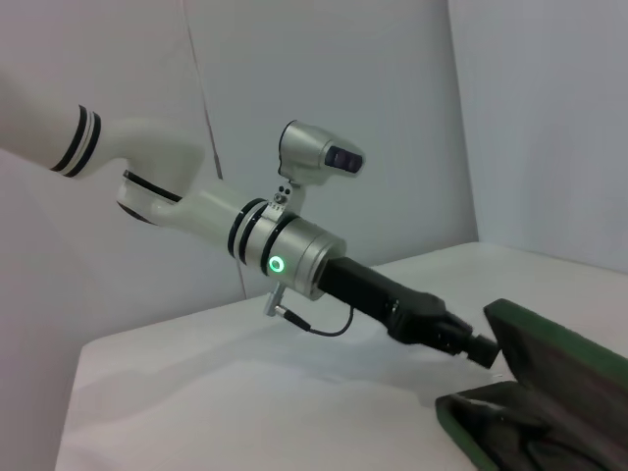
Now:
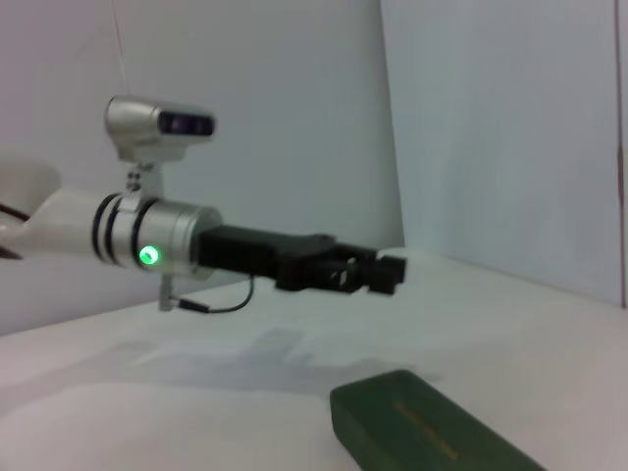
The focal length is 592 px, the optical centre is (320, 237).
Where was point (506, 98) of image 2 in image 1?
[584, 84]
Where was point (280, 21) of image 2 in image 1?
[344, 24]
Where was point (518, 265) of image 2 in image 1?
[604, 255]
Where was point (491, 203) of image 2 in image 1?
[571, 193]
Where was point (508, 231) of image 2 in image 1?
[592, 220]
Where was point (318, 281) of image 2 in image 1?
moved
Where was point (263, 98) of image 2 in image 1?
[331, 102]
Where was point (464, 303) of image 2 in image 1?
[549, 297]
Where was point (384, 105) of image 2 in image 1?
[451, 100]
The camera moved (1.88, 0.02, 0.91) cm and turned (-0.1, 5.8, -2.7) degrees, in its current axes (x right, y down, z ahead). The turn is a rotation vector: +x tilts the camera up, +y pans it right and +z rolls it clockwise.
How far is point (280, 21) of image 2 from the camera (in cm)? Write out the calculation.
Same point in image 1: (344, 24)
Lens distortion: small
Corrected for the turn = (344, 24) rotated by (0.1, -5.8, 2.7) degrees = (294, 23)
Parallax in x = 294 − 280 = 14 px
Pixels from centre = 294 − 320 = -26 px
Depth = (focal length × move right − pixels from centre × move ahead) / parallax = (592 × 1.88 − (-26) × 0.91) / 14 = (1112.96 − (-23.66)) / 14 = 1136.62 / 14 = 81.2 cm
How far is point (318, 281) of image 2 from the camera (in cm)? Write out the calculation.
Same point in image 1: it moved, so can't triangulate
Depth by eye ≈ 41.4 cm
